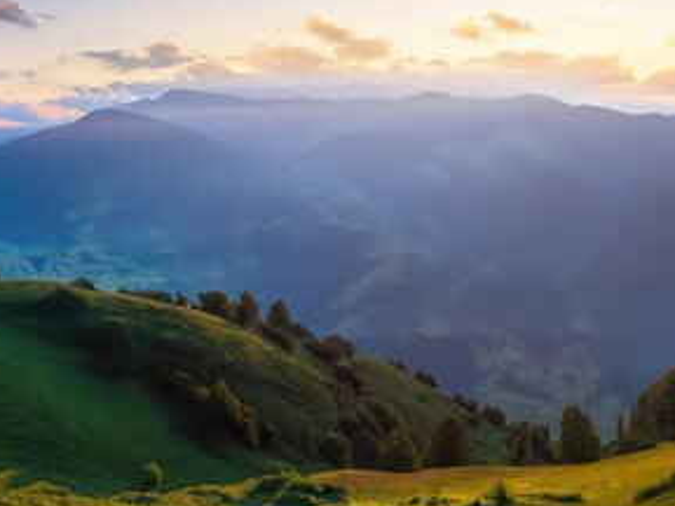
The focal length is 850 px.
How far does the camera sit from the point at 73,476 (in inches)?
2885

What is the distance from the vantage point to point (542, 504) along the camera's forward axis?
2270 inches

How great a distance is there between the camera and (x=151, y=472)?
74.7 metres

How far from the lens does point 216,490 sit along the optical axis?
74741mm

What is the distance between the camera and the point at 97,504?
62389 millimetres

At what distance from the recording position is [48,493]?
6403 cm

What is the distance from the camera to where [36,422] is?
82.7 m

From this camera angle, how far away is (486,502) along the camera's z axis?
2379 inches
